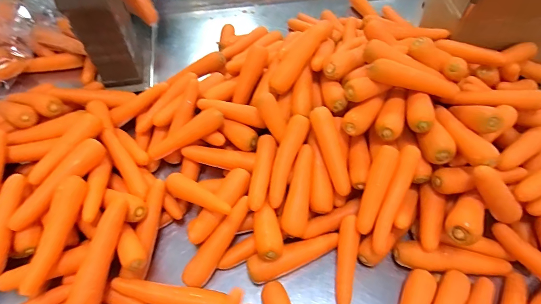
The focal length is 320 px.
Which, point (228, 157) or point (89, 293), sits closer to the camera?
point (89, 293)

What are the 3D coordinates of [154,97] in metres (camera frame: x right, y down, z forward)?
(-0.263, -0.123, 0.716)

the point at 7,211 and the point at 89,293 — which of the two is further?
the point at 7,211

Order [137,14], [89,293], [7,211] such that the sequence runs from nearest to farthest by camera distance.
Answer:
[89,293] → [7,211] → [137,14]

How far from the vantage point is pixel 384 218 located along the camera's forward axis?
516mm

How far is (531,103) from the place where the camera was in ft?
1.89

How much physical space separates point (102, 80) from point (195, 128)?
326 mm

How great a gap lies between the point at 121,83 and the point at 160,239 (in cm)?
40.7

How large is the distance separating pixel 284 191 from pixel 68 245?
368 mm

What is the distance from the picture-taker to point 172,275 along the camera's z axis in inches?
22.13

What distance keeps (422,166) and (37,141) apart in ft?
2.35

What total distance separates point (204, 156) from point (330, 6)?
0.74m

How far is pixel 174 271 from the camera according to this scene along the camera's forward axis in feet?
1.86

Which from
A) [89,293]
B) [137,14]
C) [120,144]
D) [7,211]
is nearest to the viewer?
[89,293]

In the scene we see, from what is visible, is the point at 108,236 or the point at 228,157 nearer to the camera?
the point at 108,236

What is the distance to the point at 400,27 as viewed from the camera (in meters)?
0.75

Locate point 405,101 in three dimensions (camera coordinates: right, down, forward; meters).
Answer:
(0.252, -0.094, 0.592)

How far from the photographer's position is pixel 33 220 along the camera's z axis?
525 millimetres

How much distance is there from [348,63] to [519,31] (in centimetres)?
57.7

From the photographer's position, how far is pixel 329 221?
565mm

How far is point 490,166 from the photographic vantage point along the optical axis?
0.49 m

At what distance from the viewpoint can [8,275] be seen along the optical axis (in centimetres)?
49.0

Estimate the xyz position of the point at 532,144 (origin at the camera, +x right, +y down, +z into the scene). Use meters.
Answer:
(0.467, -0.013, 0.564)
